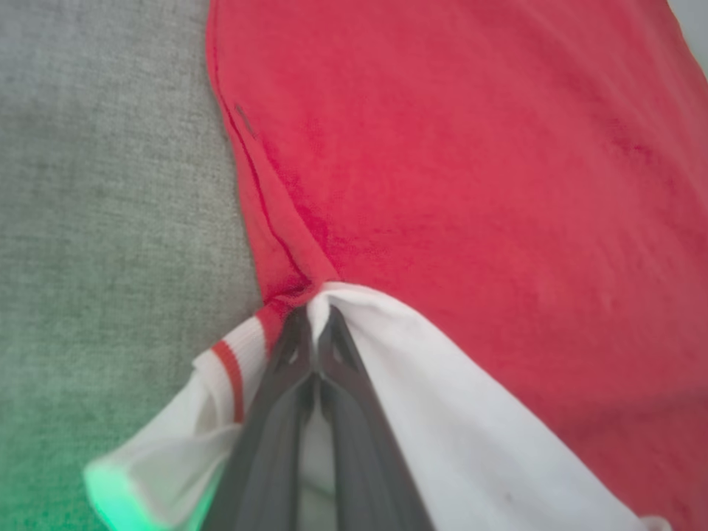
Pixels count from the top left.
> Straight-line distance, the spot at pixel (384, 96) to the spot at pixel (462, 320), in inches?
3 in
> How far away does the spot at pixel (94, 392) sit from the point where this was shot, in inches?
3 in
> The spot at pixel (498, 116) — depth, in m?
0.14 m
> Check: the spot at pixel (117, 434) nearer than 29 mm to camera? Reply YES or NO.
NO
